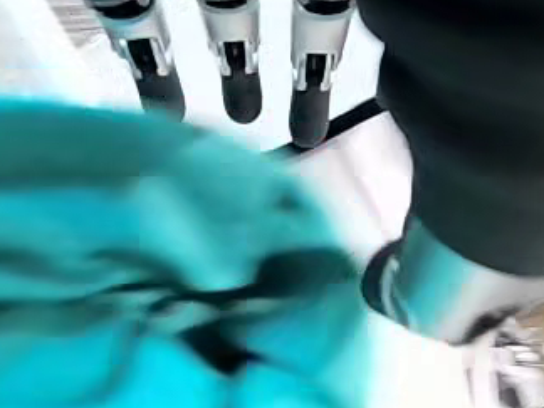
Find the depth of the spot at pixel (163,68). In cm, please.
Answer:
15.3 cm
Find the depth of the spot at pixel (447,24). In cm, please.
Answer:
7.1 cm
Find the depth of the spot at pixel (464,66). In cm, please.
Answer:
7.2 cm
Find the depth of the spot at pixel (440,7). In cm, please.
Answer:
7.1 cm
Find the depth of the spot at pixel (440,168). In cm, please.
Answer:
9.3 cm
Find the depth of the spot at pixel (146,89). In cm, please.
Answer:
16.0 cm
